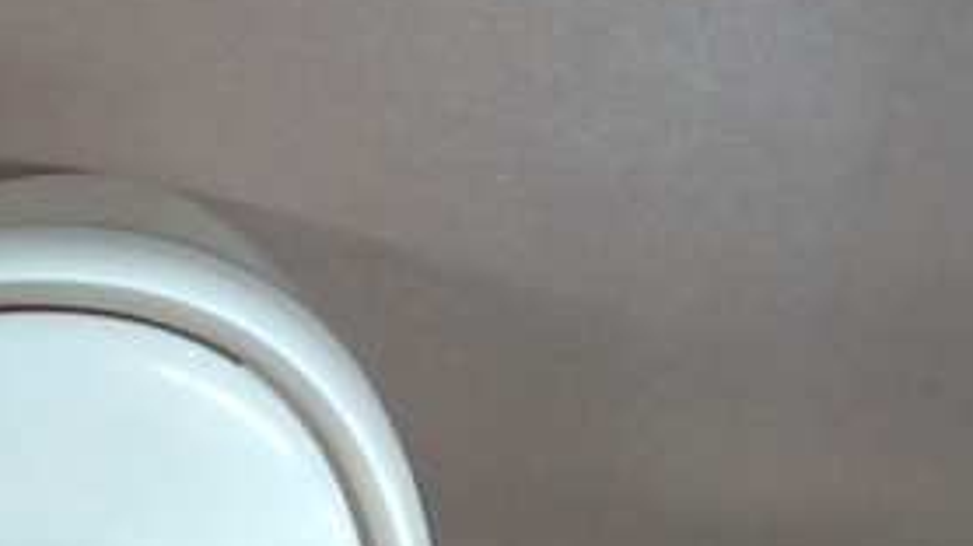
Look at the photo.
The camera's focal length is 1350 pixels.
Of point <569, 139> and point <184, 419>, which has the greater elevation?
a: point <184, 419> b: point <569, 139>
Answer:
a
